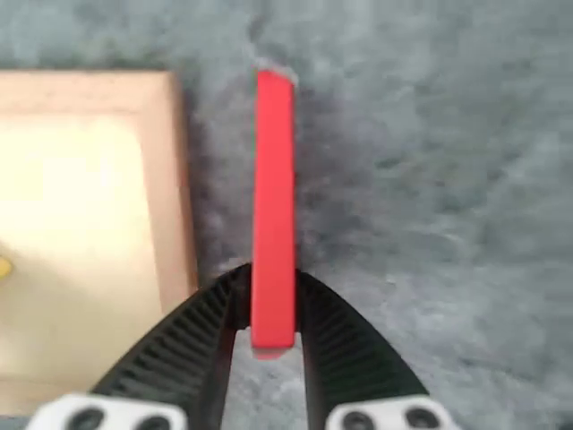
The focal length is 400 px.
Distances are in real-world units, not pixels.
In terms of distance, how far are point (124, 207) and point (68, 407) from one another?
7.0cm

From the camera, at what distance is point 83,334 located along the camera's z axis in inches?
5.91

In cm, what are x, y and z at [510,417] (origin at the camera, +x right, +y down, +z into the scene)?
(8.3, 7.8, 15.6)

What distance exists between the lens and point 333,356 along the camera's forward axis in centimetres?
9.2

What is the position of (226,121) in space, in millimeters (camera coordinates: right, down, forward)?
(-20, -27, 118)

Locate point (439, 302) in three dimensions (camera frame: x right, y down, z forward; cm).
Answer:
(4.9, 3.0, 13.8)

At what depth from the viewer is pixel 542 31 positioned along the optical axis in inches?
4.10

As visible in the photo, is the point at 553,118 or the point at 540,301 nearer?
the point at 553,118

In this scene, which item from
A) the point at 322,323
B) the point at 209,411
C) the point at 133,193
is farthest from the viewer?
the point at 133,193

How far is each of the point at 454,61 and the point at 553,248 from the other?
68 mm

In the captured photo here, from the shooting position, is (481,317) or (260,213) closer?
(260,213)

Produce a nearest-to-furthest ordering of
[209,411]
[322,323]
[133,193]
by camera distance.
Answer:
[209,411]
[322,323]
[133,193]

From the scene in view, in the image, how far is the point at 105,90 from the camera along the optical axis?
0.110m

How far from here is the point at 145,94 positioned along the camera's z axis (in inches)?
4.35

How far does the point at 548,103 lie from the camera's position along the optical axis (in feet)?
0.364

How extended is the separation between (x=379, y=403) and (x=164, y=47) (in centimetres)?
10.2

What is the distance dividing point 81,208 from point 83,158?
0.017 m

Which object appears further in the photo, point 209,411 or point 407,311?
point 407,311

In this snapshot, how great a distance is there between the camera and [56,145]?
0.123 meters

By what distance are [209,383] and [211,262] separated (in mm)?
57

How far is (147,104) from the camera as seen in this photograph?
4.39 inches

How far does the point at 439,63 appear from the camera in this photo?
0.108 metres
